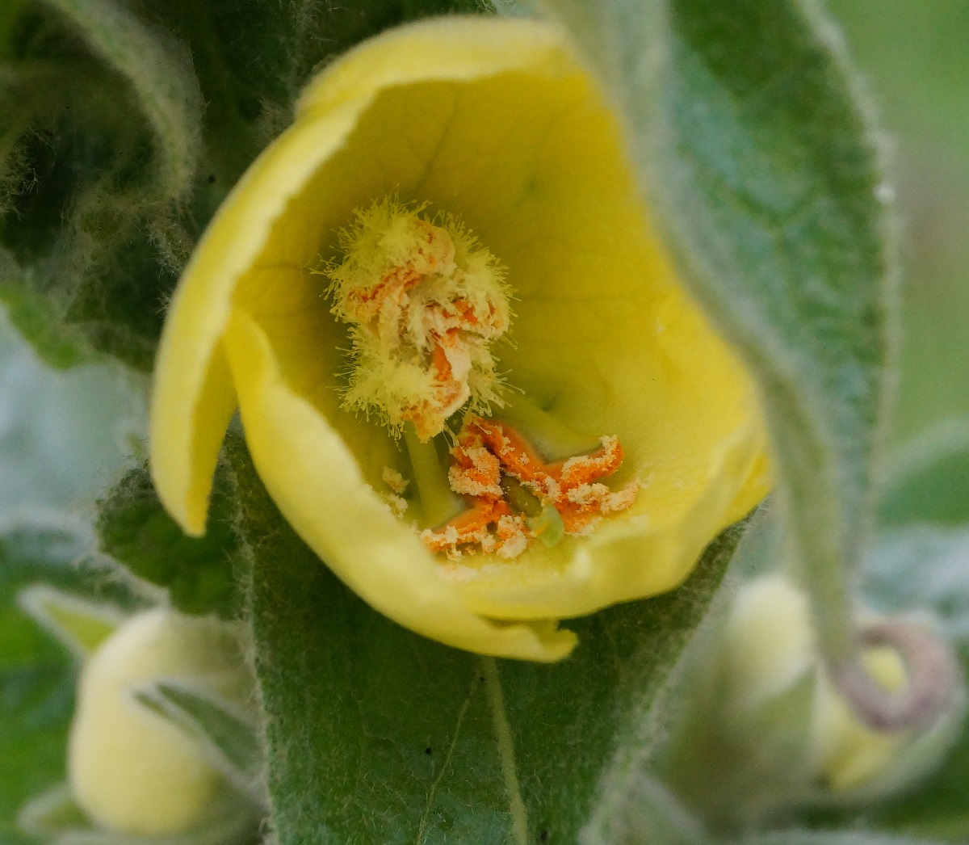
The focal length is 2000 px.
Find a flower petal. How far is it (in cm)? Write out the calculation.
Position in the image: (358, 514)
Endpoints: (227, 334), (529, 659)
Span in pixels = sqrt((529 - 227)^2 + (659 - 334)^2) = 444 px
Actual span ≈ 1.2 cm
Depth = focal length * actual span / span in pixels = 2000 * 1.2 / 444 = 5.4 cm
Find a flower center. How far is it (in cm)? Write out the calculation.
Position in the image: (449, 373)
Endpoints: (362, 213), (551, 544)
Span in pixels = sqrt((551 - 362)^2 + (544 - 213)^2) = 381 px
Actual span ≈ 1.2 cm
Depth = focal length * actual span / span in pixels = 2000 * 1.2 / 381 = 6.3 cm
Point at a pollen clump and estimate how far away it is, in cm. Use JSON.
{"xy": [418, 316], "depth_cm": 6.3}
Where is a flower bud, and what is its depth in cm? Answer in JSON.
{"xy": [140, 738], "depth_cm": 7.4}
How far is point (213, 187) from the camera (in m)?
0.06
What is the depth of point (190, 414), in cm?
5.2
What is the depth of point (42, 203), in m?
0.06
